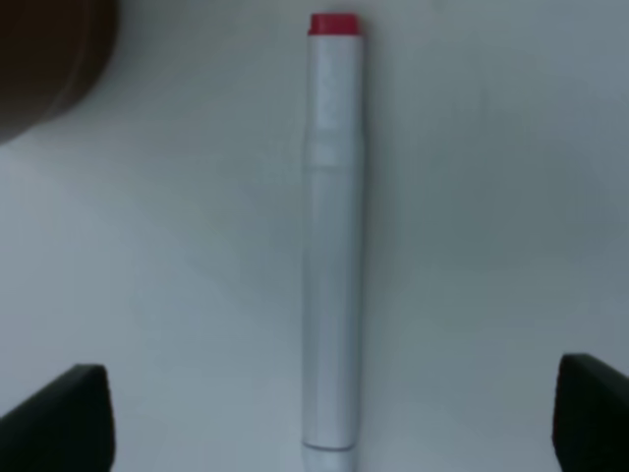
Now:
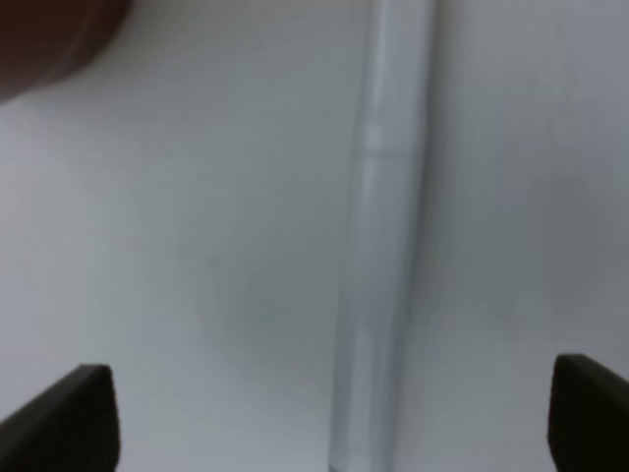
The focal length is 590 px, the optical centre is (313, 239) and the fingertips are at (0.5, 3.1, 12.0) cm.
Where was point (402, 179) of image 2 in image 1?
[345, 190]
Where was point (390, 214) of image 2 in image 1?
[336, 221]
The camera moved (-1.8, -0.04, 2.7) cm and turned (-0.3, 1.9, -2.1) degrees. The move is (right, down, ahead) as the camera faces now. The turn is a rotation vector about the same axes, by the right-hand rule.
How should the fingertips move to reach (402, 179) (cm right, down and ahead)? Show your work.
In image 1: (345, 190)
Lens distortion: small
Without the rotation = (345, 190) rotated by (0.3, -1.9, 2.1) degrees = (327, 188)
Shift in x = 327 - 402 = -75 px
Pixels from centre = 327 - 313 = 14 px
Depth = (focal length · move right - pixels from centre · move ahead) / shift = (590 · (-1.8) - 14 · 2.7) / (-75) = (-1062 - 37.8) / (-75) = -1099.8 / (-75) = 14.7 cm
Right of the camera = (x - centre x) · depth / focal length = (402 - 313) · 14.7 / 590 = 2.2 cm
Down from the camera = (y - centre y) · depth / focal length = (179 - 239) · 14.7 / 590 = -1.5 cm
From the fingertips = (right, down, depth) - fingertips = (2.2, -1.5, 14.7) - (0.5, 3.1, 12.0) = (1.7, -4.6, 2.7) cm
Would closing now pinch that exact spot? no
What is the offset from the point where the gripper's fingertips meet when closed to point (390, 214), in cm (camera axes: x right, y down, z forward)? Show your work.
In image 1: (336, 221)
Lens distortion: small
Without the rotation = (336, 221) rotated by (0.3, -1.9, 2.1) degrees = (317, 218)
Shift in x = 317 - 390 = -73 px
Pixels from centre = 317 - 313 = 4 px
Depth = (focal length · move right - pixels from centre · move ahead) / shift = (590 · (-1.8) - 4 · 2.7) / (-73) = (-1062 - 10.8) / (-73) = -1072.8 / (-73) = 14.7 cm
Right of the camera = (x - centre x) · depth / focal length = (390 - 313) · 14.7 / 590 = 1.9 cm
Down from the camera = (y - centre y) · depth / focal length = (214 - 239) · 14.7 / 590 = -0.6 cm
From the fingertips = (right, down, depth) - fingertips = (1.9, -0.6, 14.7) - (0.5, 3.1, 12.0) = (1.4, -3.7, 2.7) cm
Would closing now pinch that exact spot? no
